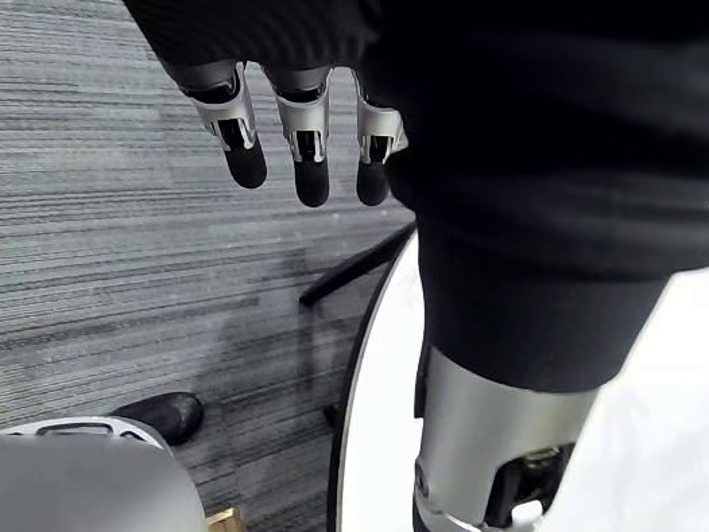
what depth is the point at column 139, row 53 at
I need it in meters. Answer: 0.671 m
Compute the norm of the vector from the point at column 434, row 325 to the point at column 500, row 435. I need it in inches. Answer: 0.9 in
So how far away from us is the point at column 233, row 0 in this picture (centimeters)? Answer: 7.0 cm
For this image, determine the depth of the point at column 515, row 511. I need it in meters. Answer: 0.074 m
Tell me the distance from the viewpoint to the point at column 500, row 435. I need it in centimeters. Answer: 6.9 cm
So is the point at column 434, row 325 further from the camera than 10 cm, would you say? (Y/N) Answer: N
